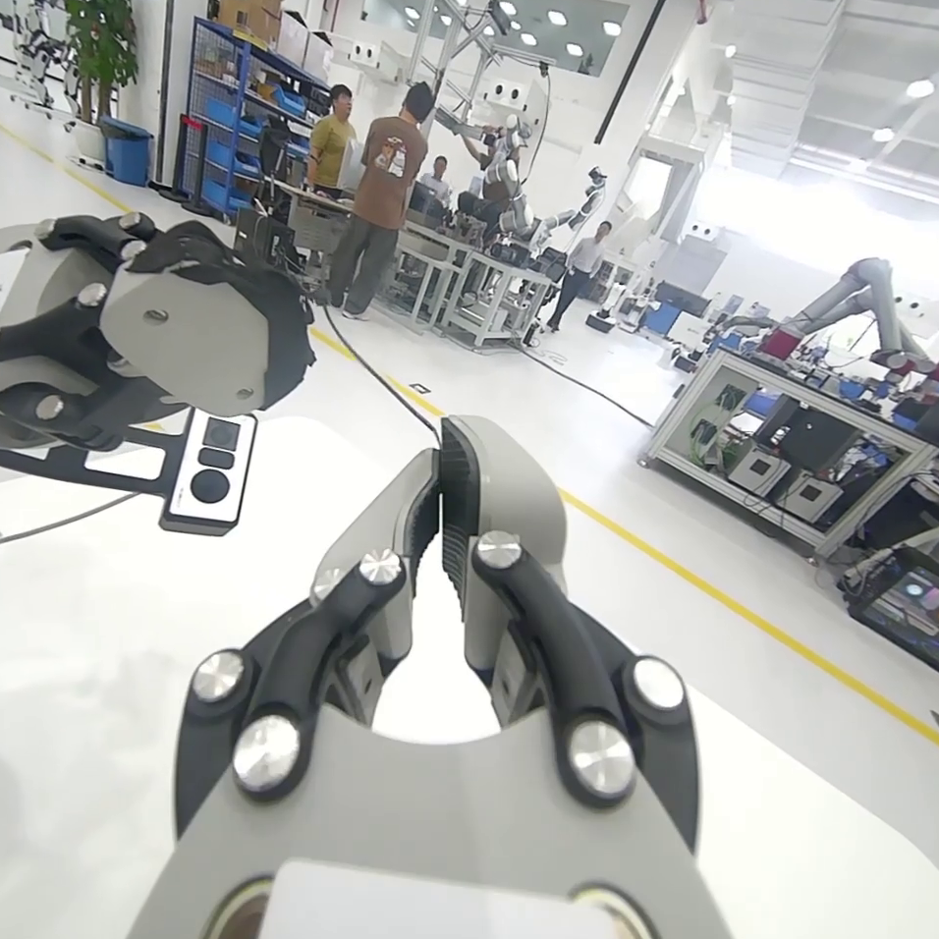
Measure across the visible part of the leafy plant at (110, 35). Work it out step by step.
Physical span ≈ 59.2 cm
Edges: (69, 41), (136, 32)
Span in pixels = √((136 − 69)² + (41 − 32)²) = 68 px
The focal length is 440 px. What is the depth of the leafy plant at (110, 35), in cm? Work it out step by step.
Depth = focal length × physical span ÷ span in pixels = 440 × 59.2 ÷ 68 = 383.1 cm
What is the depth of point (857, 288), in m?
2.73
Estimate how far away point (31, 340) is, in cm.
12.2
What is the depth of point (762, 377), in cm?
281.5
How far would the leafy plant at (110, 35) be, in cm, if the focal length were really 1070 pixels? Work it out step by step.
Depth = focal length × physical span ÷ span in pixels = 1070 × 59.2 ÷ 68 = 931.5 cm
